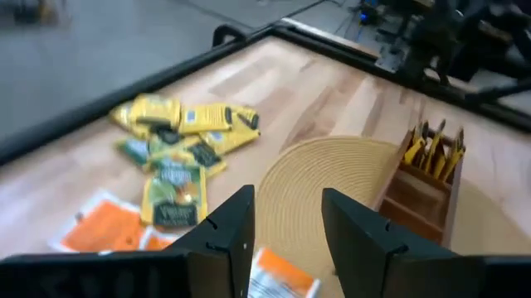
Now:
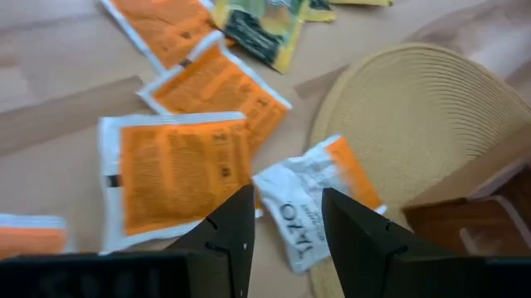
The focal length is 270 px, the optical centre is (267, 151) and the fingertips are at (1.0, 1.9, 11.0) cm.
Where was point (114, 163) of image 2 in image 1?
out of view
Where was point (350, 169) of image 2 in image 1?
[280, 269]
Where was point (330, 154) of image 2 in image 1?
[261, 265]
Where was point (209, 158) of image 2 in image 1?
out of view
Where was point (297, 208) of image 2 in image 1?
out of view
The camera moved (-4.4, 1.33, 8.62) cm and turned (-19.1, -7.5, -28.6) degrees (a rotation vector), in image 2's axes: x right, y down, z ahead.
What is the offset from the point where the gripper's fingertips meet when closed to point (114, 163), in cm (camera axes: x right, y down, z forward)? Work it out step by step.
Match in image 1: out of view, so can't triangulate
Estimated depth ≈ 13.5 cm
Right of the camera = (x - centre x) * depth / focal length = (114 - 267) * 13.5 / 270 = -7.7 cm
Down from the camera = (y - centre y) * depth / focal length = (163 - 151) * 13.5 / 270 = 0.6 cm
From the fingertips = (right, down, depth) - fingertips = (-7.7, 0.6, 13.5) - (1.0, 1.9, 11.0) = (-8.7, -1.3, 2.5) cm
Would the fingertips close on that exact spot? no
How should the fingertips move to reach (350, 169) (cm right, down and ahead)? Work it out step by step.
Match in image 1: (280, 269)
Lens distortion: small
With the camera's turn undone = (280, 269) rotated by (19.1, 7.5, 28.6) degrees = (279, 177)
Parallax in x = 279 - 350 = -71 px
Pixels from centre = 279 - 267 = 12 px
Depth = (focal length * move right - pixels from centre * move ahead) / parallax = (270 * (-4.4) - 12 * 8.62) / (-71) = (-1188 - 103.44) / (-71) = -1291.44 / (-71) = 18.2 cm
Right of the camera = (x - centre x) * depth / focal length = (350 - 267) * 18.2 / 270 = 5.6 cm
Down from the camera = (y - centre y) * depth / focal length = (169 - 151) * 18.2 / 270 = 1.2 cm
From the fingertips = (right, down, depth) - fingertips = (5.6, 1.2, 18.2) - (1.0, 1.9, 11.0) = (4.6, -0.7, 7.2) cm
Would the fingertips close on that exact spot? no
